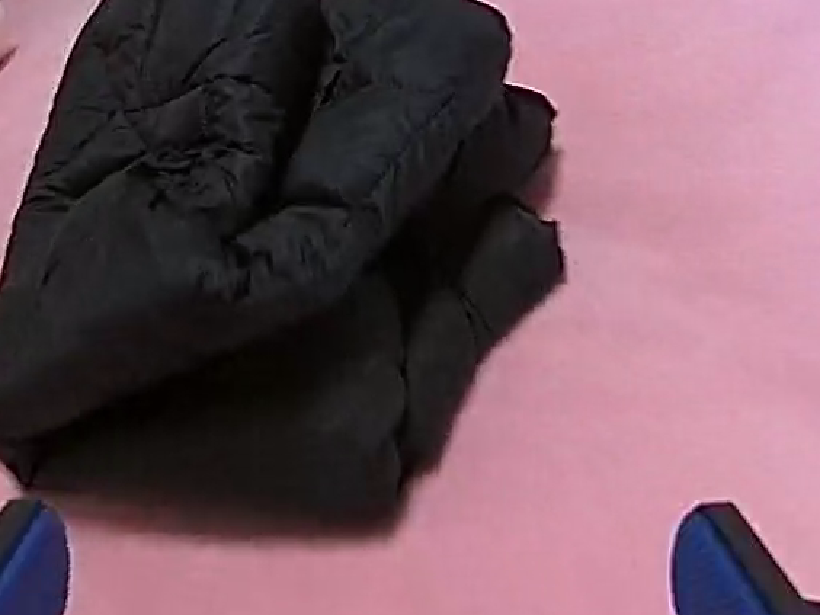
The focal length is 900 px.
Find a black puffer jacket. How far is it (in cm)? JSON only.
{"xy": [274, 242], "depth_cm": 35.9}
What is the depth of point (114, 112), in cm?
42.2
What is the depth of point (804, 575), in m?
0.306
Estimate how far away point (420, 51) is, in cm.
41.8
